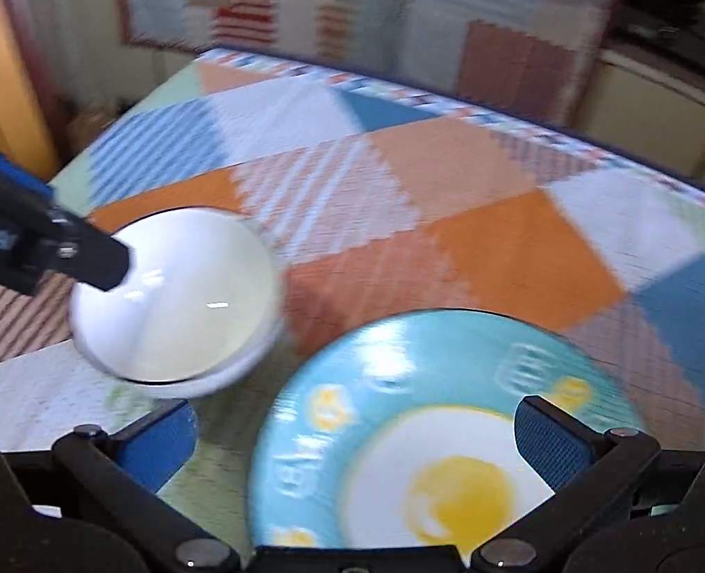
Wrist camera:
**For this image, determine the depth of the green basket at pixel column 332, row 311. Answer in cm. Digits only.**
No green basket in this image

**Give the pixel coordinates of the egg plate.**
column 430, row 430

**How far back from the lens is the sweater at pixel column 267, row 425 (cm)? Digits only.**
Can't see any sweater

